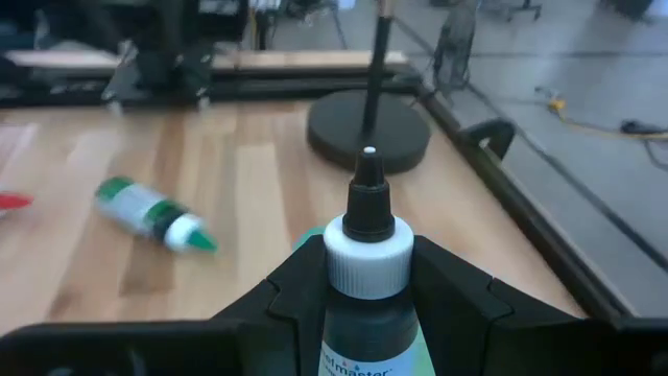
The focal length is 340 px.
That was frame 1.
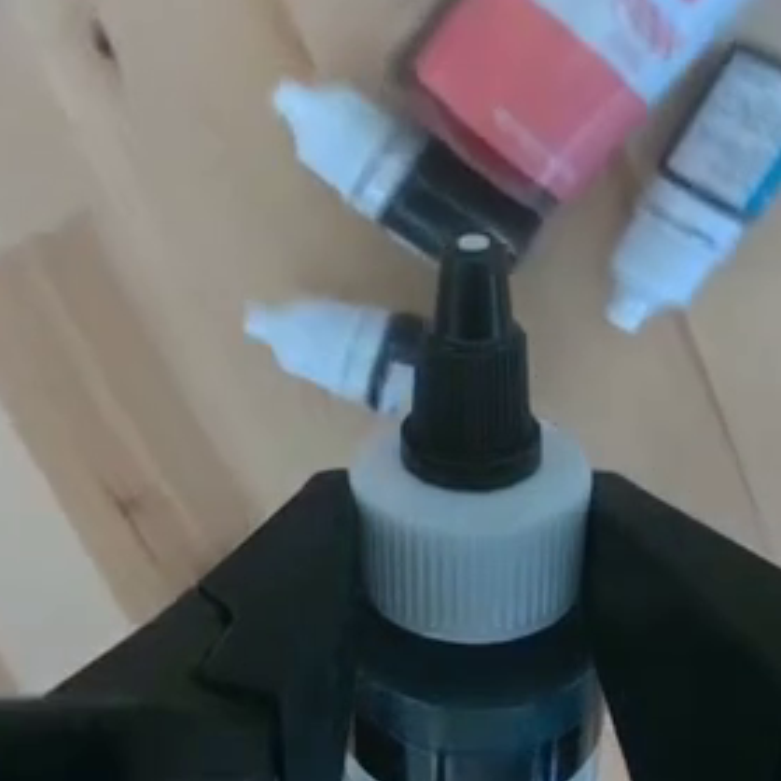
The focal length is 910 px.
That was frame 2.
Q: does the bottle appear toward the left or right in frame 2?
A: right
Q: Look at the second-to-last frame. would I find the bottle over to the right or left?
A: left
